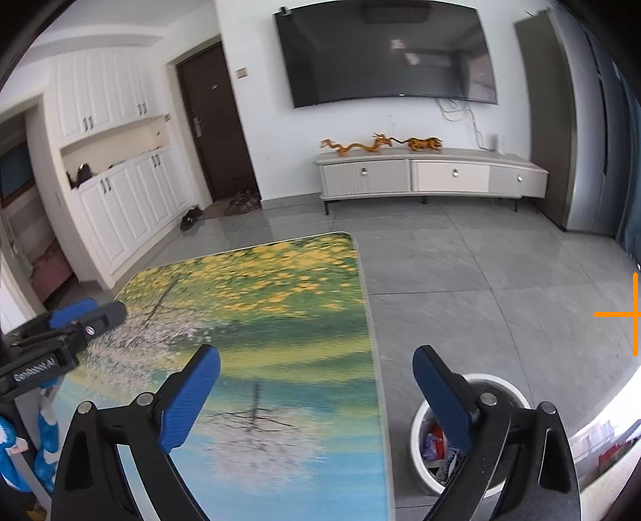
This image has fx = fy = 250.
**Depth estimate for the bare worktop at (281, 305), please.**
0.35 m

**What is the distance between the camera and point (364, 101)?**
1.41 m

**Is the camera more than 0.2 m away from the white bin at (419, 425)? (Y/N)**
Y

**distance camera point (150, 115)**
1.74 m

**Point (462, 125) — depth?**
1.35 m

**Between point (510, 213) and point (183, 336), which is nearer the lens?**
point (183, 336)

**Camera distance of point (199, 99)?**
2.02 m

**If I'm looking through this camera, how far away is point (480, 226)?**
1.30 m

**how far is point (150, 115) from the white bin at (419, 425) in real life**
3.13 m

